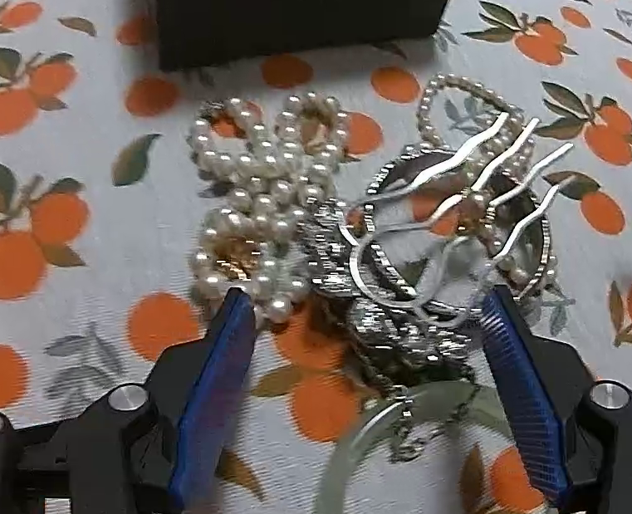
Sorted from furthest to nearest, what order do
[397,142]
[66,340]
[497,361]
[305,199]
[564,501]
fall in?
1. [397,142]
2. [305,199]
3. [66,340]
4. [497,361]
5. [564,501]

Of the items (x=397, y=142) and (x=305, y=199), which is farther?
(x=397, y=142)

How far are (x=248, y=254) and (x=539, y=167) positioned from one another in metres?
0.119

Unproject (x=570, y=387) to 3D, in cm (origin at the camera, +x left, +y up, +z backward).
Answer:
(-4.4, -2.5, -8.2)

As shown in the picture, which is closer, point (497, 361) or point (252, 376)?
point (497, 361)

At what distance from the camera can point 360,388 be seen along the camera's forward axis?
0.140 m

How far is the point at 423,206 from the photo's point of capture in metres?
0.172

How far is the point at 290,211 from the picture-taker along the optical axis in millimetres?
159

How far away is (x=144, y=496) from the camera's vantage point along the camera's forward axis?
0.233ft

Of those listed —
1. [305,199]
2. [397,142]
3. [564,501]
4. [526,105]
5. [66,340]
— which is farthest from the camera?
[526,105]

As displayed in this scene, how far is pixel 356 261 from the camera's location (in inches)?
5.57

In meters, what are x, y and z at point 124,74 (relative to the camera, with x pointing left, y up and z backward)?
(0.078, 0.069, -0.184)

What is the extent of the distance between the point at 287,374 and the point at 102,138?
104 mm

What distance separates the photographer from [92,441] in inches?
2.87

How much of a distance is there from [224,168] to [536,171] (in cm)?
11.8

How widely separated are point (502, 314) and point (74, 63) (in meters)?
0.185

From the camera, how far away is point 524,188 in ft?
0.580

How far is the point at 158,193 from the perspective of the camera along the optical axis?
0.528 ft

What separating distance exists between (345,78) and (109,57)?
0.100 meters

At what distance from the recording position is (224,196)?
164 millimetres

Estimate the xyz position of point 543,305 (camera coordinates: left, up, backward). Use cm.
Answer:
(-7.5, -1.8, -15.8)

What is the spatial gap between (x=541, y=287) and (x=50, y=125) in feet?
0.603

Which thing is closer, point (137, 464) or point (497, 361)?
point (137, 464)
